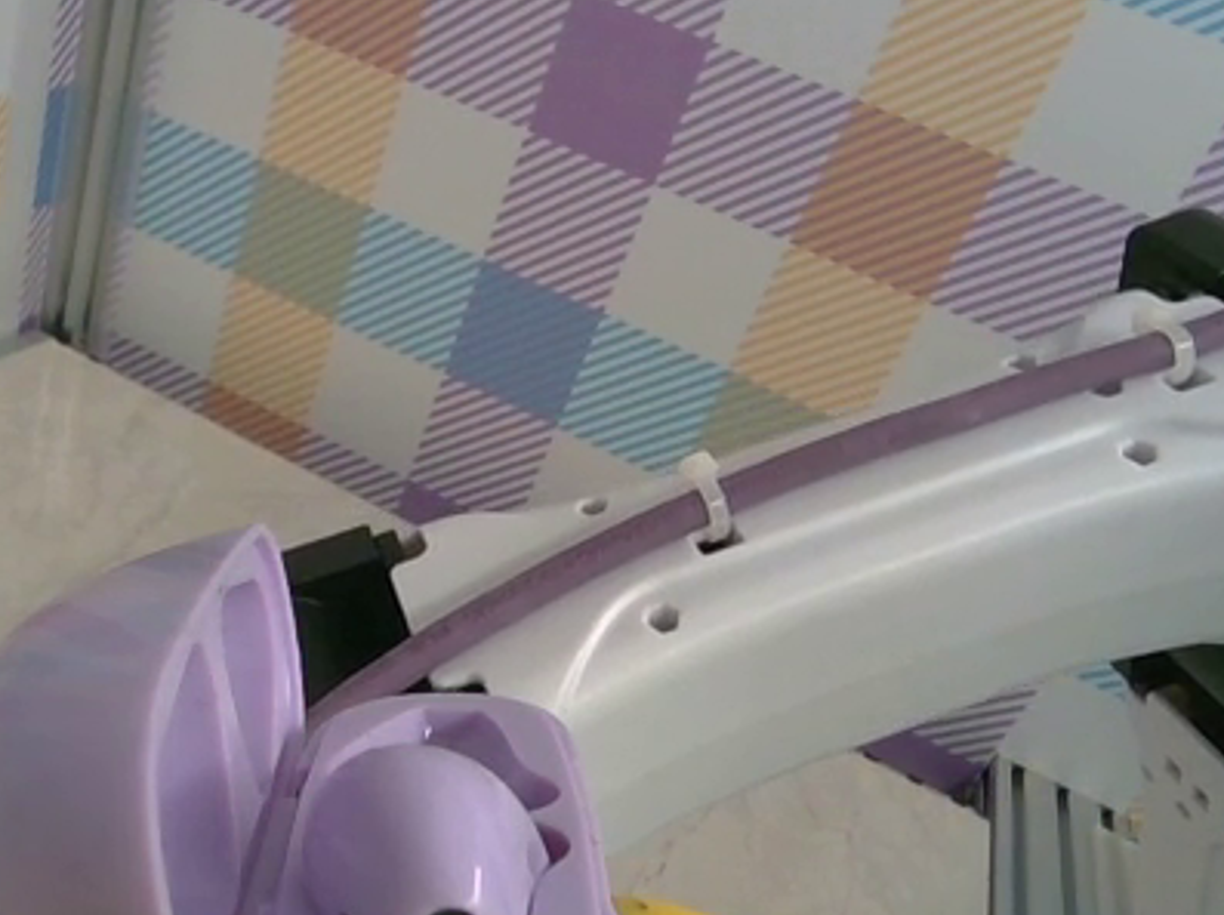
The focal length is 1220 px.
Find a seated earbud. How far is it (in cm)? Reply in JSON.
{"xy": [427, 851], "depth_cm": 6.0}
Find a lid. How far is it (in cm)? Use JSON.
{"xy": [131, 725], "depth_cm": 5.9}
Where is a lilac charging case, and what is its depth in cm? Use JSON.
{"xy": [158, 851], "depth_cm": 5.7}
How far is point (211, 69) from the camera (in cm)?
82.9
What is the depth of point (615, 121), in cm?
73.8
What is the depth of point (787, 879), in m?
0.64
